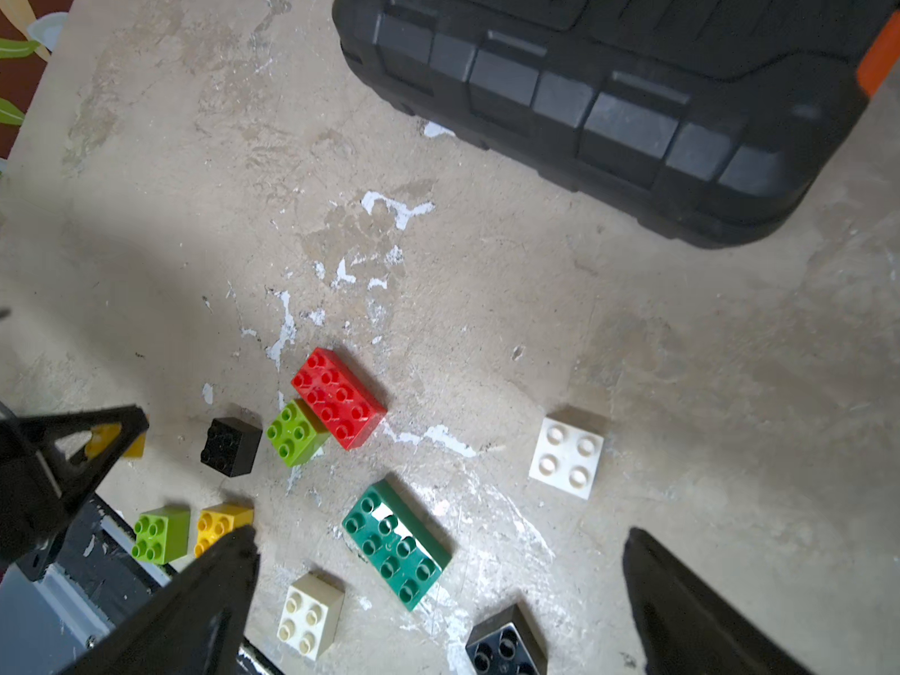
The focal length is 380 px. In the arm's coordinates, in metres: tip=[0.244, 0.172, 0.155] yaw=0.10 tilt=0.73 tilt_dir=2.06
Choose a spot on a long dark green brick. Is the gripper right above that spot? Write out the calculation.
Long dark green brick: at (398, 544)
Spot straight below the gripper: (510, 474)
Error right in the picture ≈ -0.064 m
Error up in the picture ≈ -0.038 m
Picture right, in the arm's axes = (cos(yaw), sin(yaw)) = (cos(0.10), sin(0.10)) = (0.995, 0.100)
Picture up, in the arm's axes = (-sin(yaw), cos(yaw)) = (-0.100, 0.995)
Move = error right × picture right + error up × picture up = -0.064 × (0.995, 0.100) + (-0.038) × (-0.100, 0.995) = (-0.060, -0.044) m
Target = tip + move = (0.244, 0.172) + (-0.060, -0.044) = (0.184, 0.128) m
Distance to move = √((-0.060)² + (-0.044)²) = 0.074 m
Lined up (within 0.02 m)? 0.074 ≥ 0.02, so no
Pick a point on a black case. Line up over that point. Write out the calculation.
Black case: at (687, 108)
Spot straight below the gripper: (510, 474)
Error right in the picture ≈ 0.087 m
Error up in the picture ≈ 0.148 m
Picture right, in the arm's axes = (cos(yaw), sin(yaw)) = (cos(0.10), sin(0.10)) = (0.995, 0.100)
Picture up, in the arm's axes = (-sin(yaw), cos(yaw)) = (-0.100, 0.995)
Move = error right × picture right + error up × picture up = 0.087 × (0.995, 0.100) + 0.148 × (-0.100, 0.995) = (0.072, 0.156) m
Target = tip + move = (0.244, 0.172) + (0.072, 0.156) = (0.316, 0.328) m
Distance to move = √(0.072² + 0.156²) = 0.172 m
Lined up before the move (within 0.02 m)? 0.172 ≥ 0.02, so no
